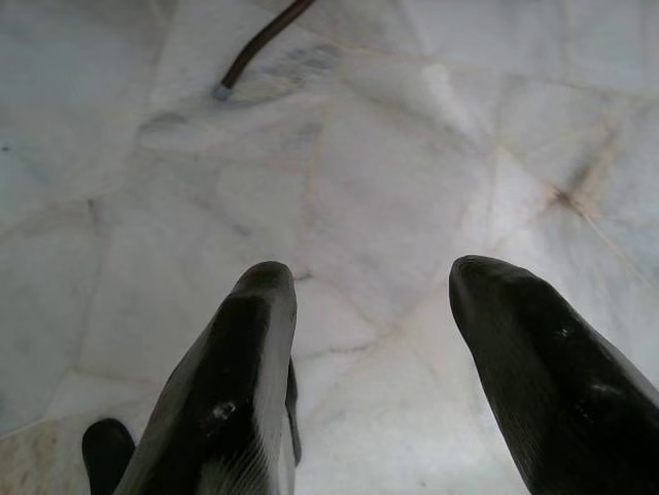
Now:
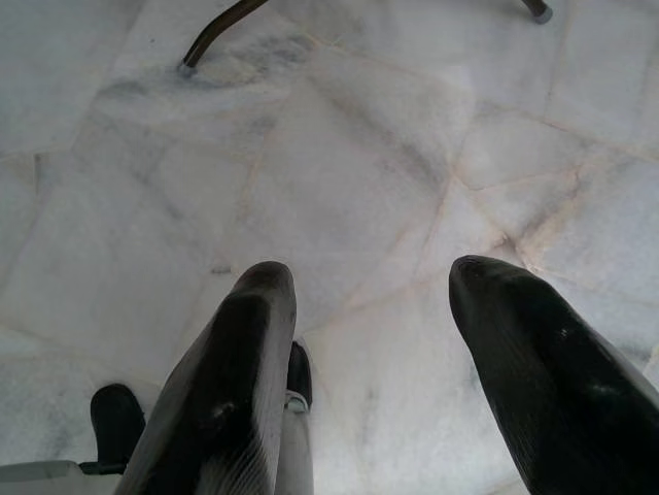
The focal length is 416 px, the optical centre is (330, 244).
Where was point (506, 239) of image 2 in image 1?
[559, 195]
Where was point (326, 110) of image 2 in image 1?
[366, 108]
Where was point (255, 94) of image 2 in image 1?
[295, 104]
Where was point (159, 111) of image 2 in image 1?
[204, 136]
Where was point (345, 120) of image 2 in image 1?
[386, 113]
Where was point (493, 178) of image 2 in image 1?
[534, 142]
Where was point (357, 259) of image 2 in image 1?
[429, 239]
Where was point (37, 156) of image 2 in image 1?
[90, 201]
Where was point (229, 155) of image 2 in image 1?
[283, 165]
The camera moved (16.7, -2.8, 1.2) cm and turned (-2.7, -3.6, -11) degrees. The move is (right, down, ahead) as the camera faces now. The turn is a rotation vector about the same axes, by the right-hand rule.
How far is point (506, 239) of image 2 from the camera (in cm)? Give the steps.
Match in image 1: (559, 195)
Lens distortion: small
With the camera's turn undone = (559, 195) rotated by (2.7, 3.6, 11) degrees = (603, 222)
Disparity in x = 603 - 506 = 97 px
Pixels from centre = 603 - 330 = 273 px
Depth = (focal length × move right - pixels from centre × move ahead) / disparity = (416 × 16.7 - 273 × 1.2) / 97 = (6947.2 - 327.6) / 97 = 6619.6 / 97 = 68.2 cm
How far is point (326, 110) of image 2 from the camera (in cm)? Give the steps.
Match in image 1: (366, 108)
Lens distortion: small
With the camera's turn undone = (366, 108) rotated by (2.7, 3.6, 11) degrees = (421, 97)
Disparity in x = 421 - 326 = 95 px
Pixels from centre = 421 - 330 = 91 px
Depth = (focal length × move right - pixels from centre × move ahead) / disparity = (416 × 16.7 - 91 × 1.2) / 95 = (6947.2 - 109.2) / 95 = 6838 / 95 = 72.0 cm
